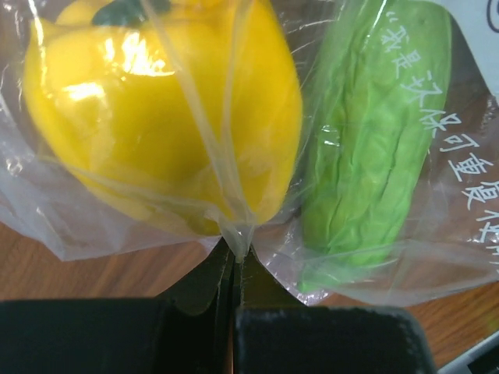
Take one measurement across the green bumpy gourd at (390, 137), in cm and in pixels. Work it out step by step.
Actual size ≈ 5.7 cm
Opposite edges: (315, 126), (431, 143)
Size in pixels = sqrt((431 - 315)^2 + (143 - 126)^2) = 117 px
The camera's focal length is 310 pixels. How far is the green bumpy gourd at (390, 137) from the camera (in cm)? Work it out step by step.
Depth = focal length * actual size / size in pixels = 310 * 5.7 / 117 = 15.1 cm
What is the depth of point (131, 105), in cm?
11.2
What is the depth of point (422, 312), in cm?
19.5
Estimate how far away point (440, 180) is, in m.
0.158
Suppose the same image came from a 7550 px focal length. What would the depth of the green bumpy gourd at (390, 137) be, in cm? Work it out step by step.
Depth = focal length * actual size / size in pixels = 7550 * 5.7 / 117 = 367.8 cm
